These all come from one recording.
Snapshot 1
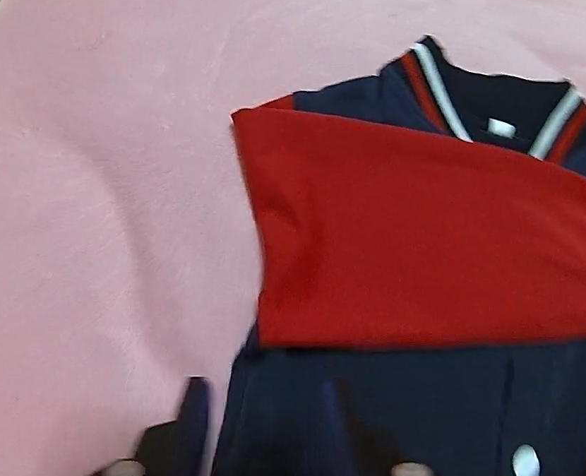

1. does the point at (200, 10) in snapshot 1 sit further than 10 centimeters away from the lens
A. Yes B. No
A.
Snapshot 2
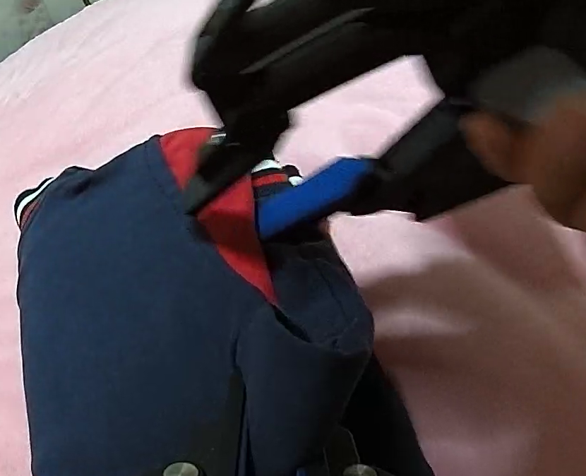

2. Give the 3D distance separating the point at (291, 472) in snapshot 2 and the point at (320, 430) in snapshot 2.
1.0 centimeters
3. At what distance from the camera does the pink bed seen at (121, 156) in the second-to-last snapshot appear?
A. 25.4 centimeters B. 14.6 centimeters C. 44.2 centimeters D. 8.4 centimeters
A.
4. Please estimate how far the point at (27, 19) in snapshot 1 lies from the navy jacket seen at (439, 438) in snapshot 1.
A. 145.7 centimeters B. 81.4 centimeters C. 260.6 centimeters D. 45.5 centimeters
D.
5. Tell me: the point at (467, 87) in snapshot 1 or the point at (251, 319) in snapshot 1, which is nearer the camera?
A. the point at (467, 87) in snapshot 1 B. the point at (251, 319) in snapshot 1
B.
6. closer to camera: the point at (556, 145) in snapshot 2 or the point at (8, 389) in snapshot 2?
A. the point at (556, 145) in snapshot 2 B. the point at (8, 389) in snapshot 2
A.
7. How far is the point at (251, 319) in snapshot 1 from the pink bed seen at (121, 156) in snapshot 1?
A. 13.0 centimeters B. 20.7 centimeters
A.
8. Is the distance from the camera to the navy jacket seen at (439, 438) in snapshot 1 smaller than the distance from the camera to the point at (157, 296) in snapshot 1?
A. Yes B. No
A.
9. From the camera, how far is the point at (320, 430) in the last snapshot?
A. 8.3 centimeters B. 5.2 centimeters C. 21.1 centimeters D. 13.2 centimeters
A.
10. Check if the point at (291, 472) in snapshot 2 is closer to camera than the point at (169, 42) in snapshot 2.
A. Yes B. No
A.
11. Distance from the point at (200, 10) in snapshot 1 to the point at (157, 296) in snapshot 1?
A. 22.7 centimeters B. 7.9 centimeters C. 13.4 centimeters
A.
